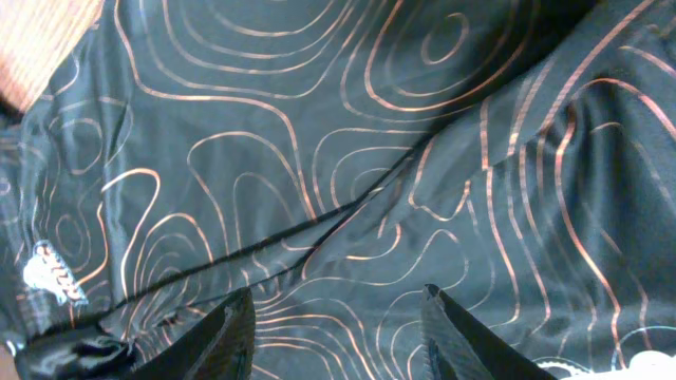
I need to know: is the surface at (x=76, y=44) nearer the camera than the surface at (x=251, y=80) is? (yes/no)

no

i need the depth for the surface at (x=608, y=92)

15.1 centimeters

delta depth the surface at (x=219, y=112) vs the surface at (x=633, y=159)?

6.9 centimeters

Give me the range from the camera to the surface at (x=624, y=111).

15.2 centimeters

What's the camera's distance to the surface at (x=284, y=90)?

20.4 centimeters

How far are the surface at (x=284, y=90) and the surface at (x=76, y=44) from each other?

17.2 centimeters

